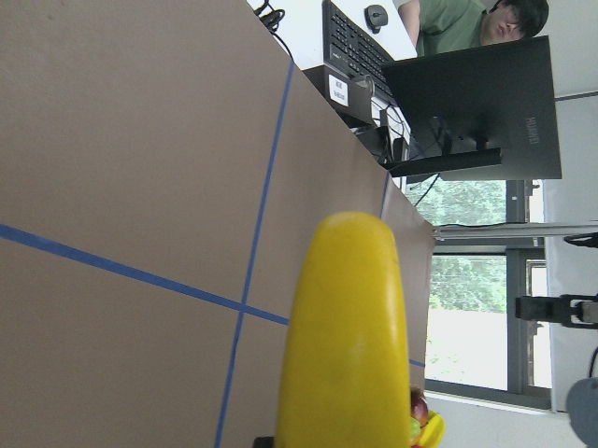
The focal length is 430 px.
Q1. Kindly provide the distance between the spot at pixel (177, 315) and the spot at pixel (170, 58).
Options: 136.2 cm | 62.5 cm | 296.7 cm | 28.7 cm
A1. 28.7 cm

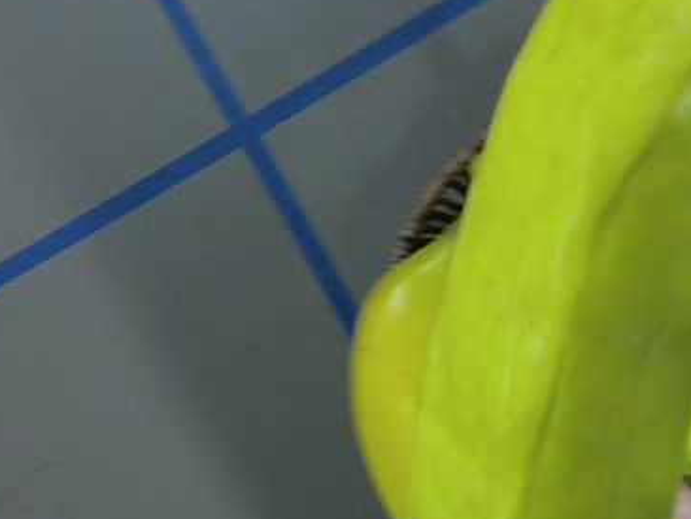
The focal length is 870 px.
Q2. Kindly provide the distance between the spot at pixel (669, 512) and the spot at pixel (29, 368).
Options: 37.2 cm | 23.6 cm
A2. 37.2 cm

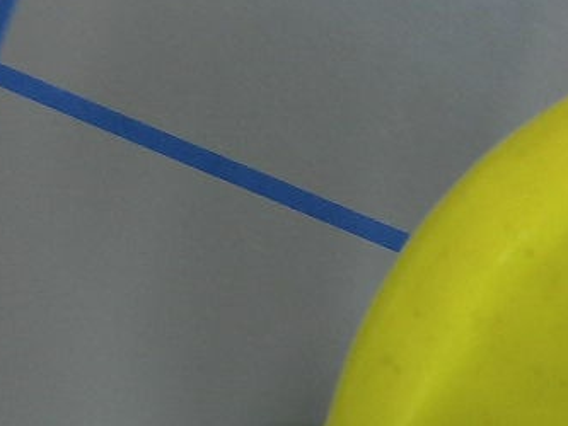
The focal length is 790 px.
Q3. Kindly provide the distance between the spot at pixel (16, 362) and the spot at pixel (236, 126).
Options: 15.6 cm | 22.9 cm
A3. 15.6 cm

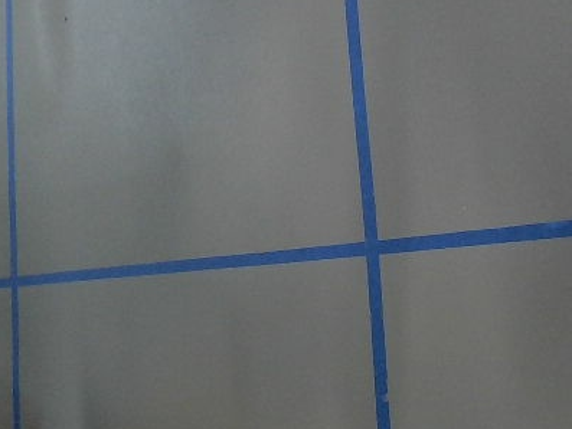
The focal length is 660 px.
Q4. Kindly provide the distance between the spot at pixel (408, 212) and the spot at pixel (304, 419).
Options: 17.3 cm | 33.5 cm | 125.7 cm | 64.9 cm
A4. 17.3 cm

